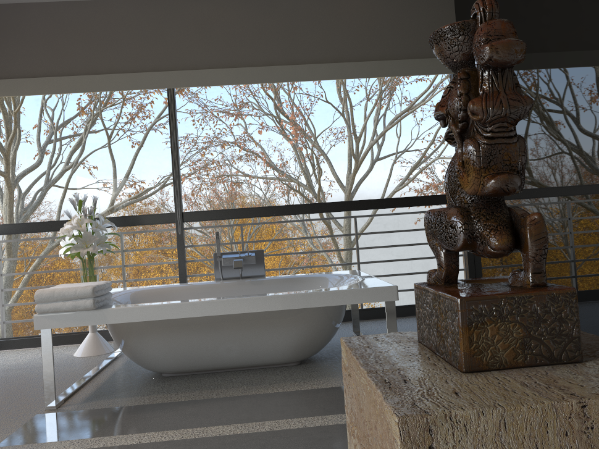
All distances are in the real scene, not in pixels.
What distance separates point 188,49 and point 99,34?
0.78 m

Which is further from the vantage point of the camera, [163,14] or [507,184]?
[163,14]

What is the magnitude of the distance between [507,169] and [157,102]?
6.92m

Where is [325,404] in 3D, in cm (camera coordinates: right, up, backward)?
(12, -87, -265)

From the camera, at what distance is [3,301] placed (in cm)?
886

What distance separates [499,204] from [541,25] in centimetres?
346

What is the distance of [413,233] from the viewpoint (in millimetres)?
6840

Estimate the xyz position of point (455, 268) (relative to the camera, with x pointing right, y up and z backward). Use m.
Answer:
(0.18, -0.05, -0.63)

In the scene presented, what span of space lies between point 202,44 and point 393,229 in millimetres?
3236

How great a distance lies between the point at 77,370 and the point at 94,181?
3.52 meters

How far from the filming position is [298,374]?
3241 mm

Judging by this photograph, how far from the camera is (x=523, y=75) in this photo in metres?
3.81

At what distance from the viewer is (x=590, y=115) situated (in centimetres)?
307

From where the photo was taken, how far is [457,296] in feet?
1.75

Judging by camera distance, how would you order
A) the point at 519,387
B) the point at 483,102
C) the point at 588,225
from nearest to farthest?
the point at 519,387 < the point at 483,102 < the point at 588,225

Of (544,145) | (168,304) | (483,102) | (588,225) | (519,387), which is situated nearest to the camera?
(519,387)

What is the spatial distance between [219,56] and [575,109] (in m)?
2.99

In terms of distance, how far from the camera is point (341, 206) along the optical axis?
4.94 metres

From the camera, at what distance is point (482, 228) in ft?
1.89

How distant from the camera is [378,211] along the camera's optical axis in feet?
21.9

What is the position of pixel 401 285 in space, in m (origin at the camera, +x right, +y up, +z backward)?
(1.24, -0.75, -6.70)

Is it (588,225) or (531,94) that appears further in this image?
(531,94)

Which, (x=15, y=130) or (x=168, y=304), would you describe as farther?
(x=15, y=130)
